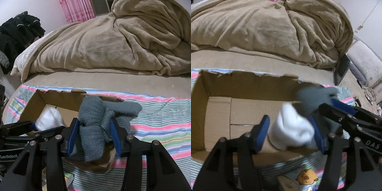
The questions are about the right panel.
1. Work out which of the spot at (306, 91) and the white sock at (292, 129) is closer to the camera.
The white sock at (292, 129).
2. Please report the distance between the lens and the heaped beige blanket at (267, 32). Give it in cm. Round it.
Around 26cm.
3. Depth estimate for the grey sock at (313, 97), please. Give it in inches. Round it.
Around 7in.
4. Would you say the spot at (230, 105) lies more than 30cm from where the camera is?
No.
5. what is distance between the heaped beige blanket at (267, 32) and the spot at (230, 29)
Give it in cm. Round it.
Around 14cm.
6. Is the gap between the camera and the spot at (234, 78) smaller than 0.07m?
No.
